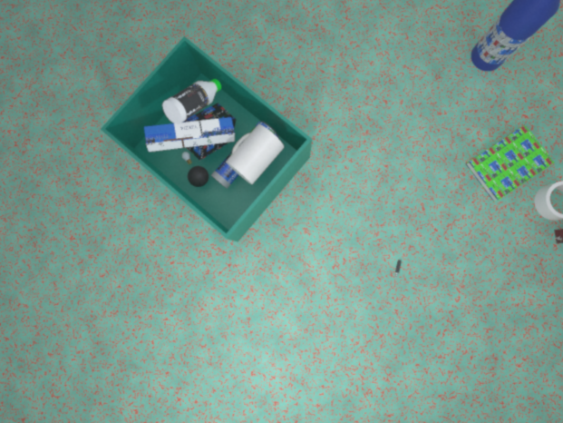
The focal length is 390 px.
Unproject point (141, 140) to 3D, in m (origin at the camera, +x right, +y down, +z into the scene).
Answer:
(-0.390, -0.199, 1.088)

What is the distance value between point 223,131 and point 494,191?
706 mm

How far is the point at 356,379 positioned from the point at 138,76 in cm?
101.6

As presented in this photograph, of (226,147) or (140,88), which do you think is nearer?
(140,88)

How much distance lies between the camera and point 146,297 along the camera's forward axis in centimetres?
103.9

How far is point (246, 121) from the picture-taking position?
108.2 centimetres

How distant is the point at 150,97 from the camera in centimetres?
98.6

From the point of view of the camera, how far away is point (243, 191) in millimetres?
1059

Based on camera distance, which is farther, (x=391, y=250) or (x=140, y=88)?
(x=391, y=250)

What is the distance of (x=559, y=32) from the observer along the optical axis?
1079 millimetres

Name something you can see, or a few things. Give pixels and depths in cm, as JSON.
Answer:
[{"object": "ball", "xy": [198, 176], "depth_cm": 101.3}, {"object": "mug", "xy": [255, 153], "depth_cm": 87.7}, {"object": "book", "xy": [509, 162], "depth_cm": 102.1}, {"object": "box", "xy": [189, 133], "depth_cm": 89.8}]

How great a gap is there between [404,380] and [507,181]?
573 mm

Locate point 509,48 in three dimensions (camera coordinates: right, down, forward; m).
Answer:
(0.555, -0.397, 0.957)

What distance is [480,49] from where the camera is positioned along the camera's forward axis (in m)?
1.02

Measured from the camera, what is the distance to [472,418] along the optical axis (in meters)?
0.97

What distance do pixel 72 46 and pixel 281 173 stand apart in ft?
2.50

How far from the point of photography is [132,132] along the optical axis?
3.363 ft
